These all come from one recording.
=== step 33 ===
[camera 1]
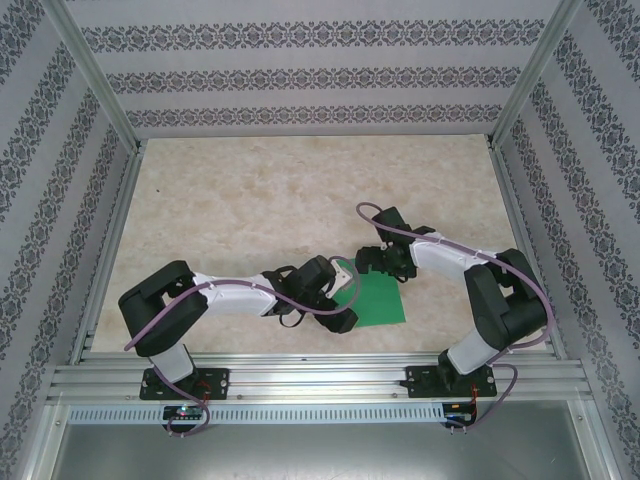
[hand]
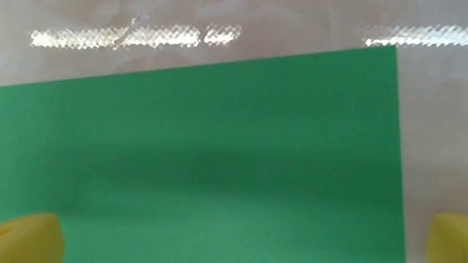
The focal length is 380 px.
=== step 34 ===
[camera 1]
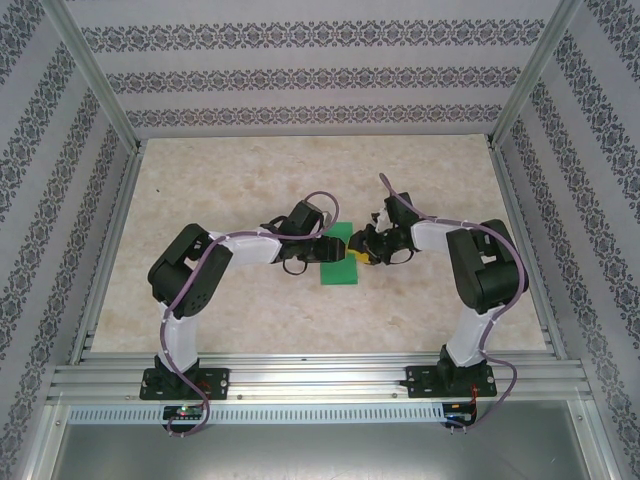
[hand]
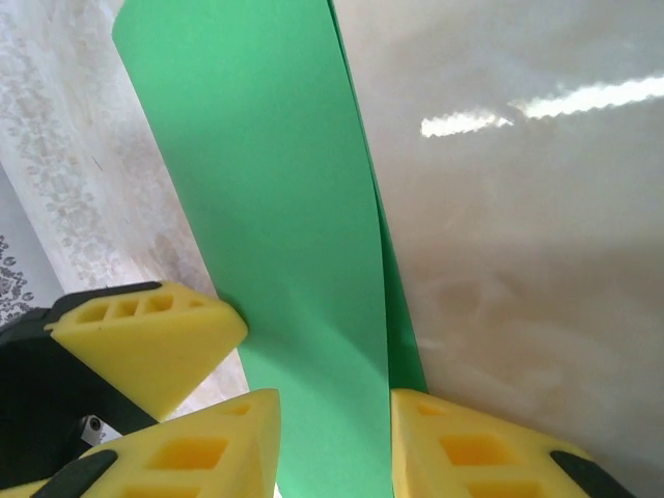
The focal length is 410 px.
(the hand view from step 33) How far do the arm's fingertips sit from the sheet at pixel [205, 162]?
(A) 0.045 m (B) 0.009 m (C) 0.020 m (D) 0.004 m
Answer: C
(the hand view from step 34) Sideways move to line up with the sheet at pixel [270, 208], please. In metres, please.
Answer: left 0.017 m
